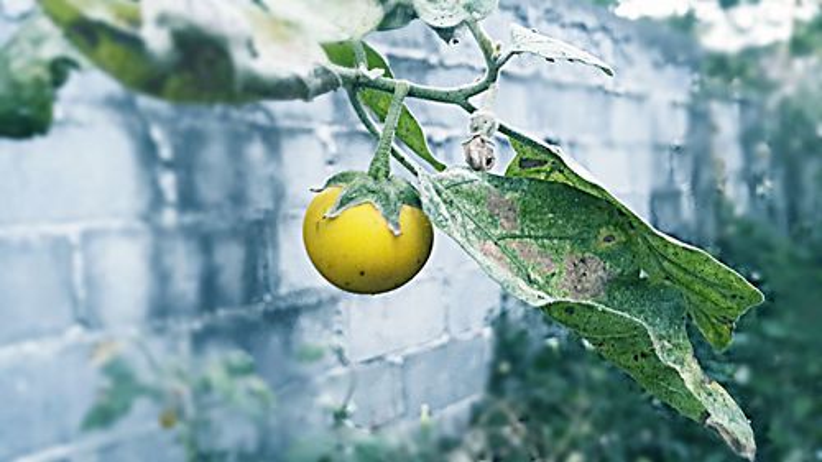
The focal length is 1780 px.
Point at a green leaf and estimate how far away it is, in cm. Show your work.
Pixel: (586, 281)
Edge pixels: (451, 170), (753, 443)
Span in the image = sqrt((753 - 451)**2 + (443 - 170)**2) = 407 px
Physical span ~ 9.5 cm
Distance = focal length * physical span / span in the image = 1780 * 9.5 / 407 = 41.5 cm
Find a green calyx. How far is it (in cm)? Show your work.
Pixel: (374, 196)
Edge pixels: (324, 186), (421, 204)
Span in the image = sqrt((421 - 324)**2 + (204 - 186)**2) = 99 px
Physical span ~ 2.3 cm
Distance = focal length * physical span / span in the image = 1780 * 2.3 / 99 = 41.4 cm
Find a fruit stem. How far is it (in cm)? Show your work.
Pixel: (388, 133)
Edge pixels: (377, 178), (403, 81)
Span in the image = sqrt((403 - 377)**2 + (178 - 81)**2) = 100 px
Physical span ~ 2.3 cm
Distance = focal length * physical span / span in the image = 1780 * 2.3 / 100 = 40.9 cm
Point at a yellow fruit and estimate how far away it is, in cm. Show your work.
Pixel: (365, 245)
Edge pixels: (303, 232), (426, 257)
Span in the image = sqrt((426 - 303)**2 + (257 - 232)**2) = 126 px
Physical span ~ 2.9 cm
Distance = focal length * physical span / span in the image = 1780 * 2.9 / 126 = 41.0 cm
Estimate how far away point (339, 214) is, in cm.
40.9
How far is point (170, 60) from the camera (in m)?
0.319
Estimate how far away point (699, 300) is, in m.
0.439
